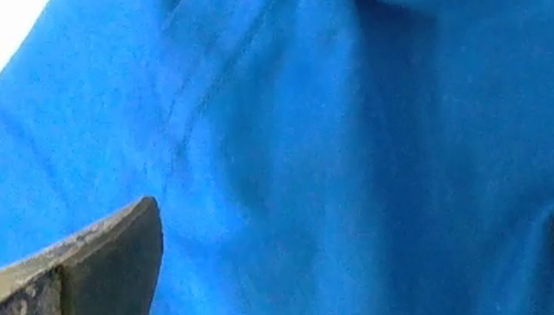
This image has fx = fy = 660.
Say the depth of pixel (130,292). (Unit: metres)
0.135

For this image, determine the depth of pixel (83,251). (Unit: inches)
4.6

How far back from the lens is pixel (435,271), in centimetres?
14.7

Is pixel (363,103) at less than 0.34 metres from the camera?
yes

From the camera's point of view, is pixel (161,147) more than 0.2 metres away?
no

